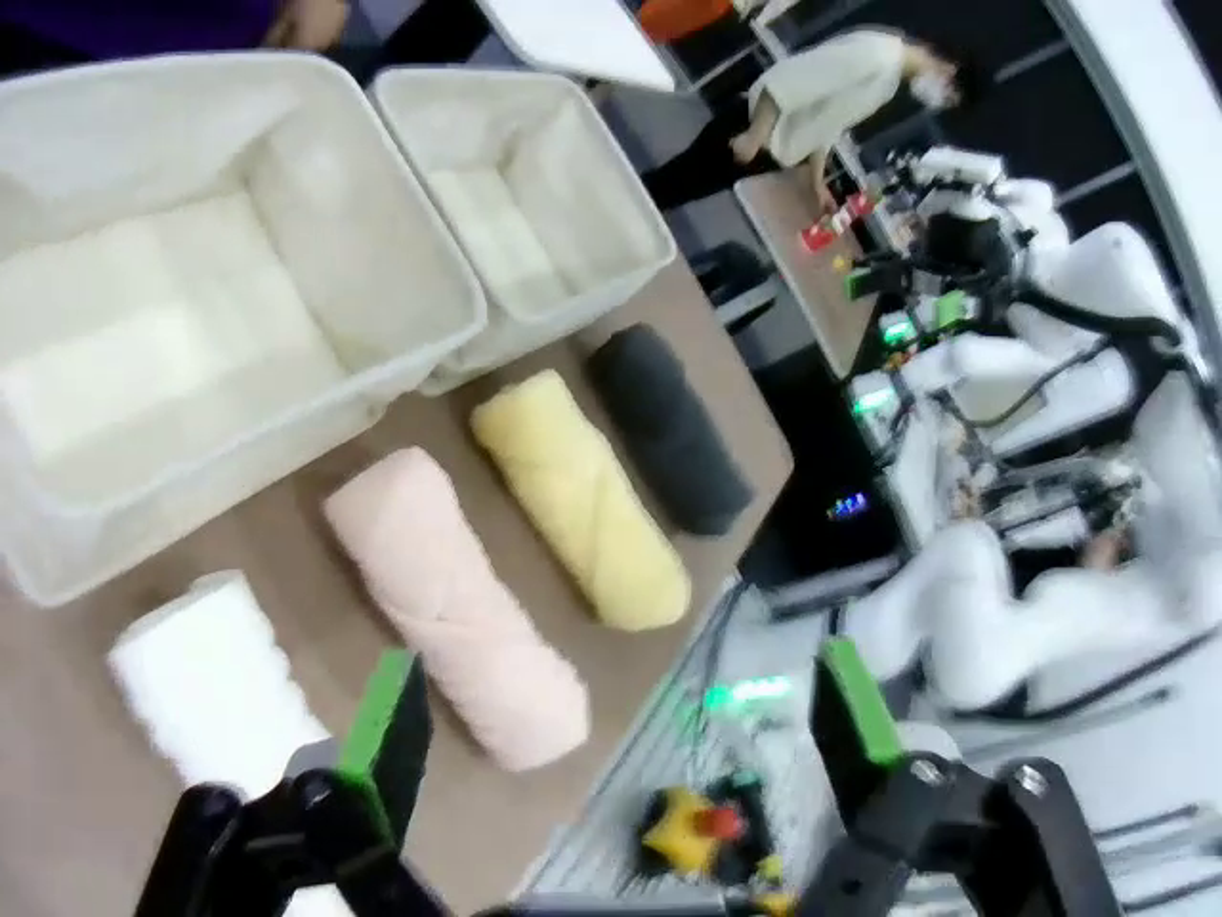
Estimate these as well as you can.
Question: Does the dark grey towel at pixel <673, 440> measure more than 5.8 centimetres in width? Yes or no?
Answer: Yes.

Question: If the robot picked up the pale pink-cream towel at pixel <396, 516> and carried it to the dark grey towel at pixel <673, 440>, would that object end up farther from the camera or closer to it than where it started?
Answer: farther

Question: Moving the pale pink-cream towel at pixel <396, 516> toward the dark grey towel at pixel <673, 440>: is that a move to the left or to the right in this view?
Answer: right

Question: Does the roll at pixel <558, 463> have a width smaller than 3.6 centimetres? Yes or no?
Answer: No.

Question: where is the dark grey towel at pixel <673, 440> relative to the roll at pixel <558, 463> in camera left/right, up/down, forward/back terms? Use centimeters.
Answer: right 9.8, up 2.3, forward 14.3

